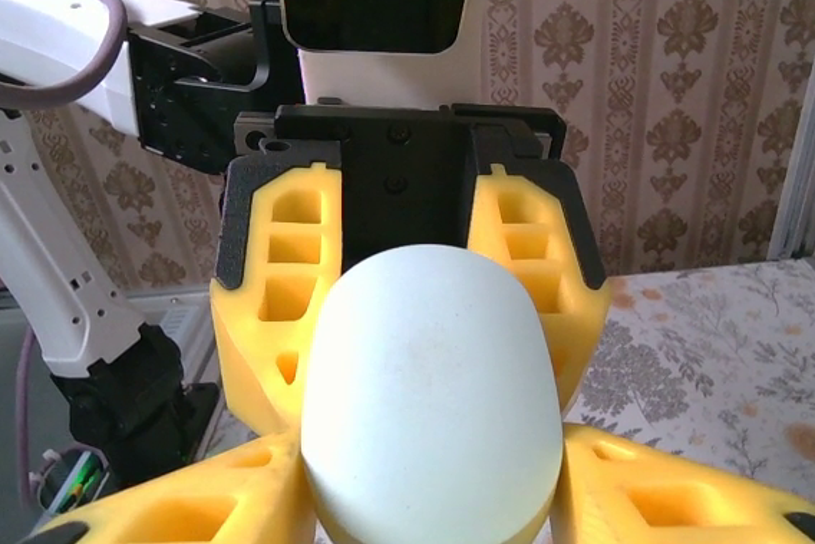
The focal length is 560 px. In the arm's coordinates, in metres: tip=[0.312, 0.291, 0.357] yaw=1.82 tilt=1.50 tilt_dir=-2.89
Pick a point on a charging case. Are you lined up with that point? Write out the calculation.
Charging case: at (429, 394)
Going straight down, the gripper lands at: (433, 455)
Error right in the picture ≈ 0.001 m
Error up in the picture ≈ -0.005 m (measured parallel to the ground, though from here the point appears above the landing spot)
Picture right, in the arm's axes = (cos(yaw), sin(yaw)) = (cos(1.82), sin(1.82)) = (-0.247, 0.969)
Picture up, in the arm's axes = (-sin(yaw), cos(yaw)) = (-0.969, -0.247)
Move = error right * picture right + error up * picture up = 0.001 * (-0.247, 0.969) + (-0.005) * (-0.969, -0.247) = (0.005, 0.002) m
Goal = tip + move = (0.312, 0.291) + (0.005, 0.002) = (0.317, 0.293) m
Distance to move = sqrt(0.005^2 + 0.002^2) = 0.005 m
Lined up (within 0.02 m)? 0.005 < 0.02, so yes
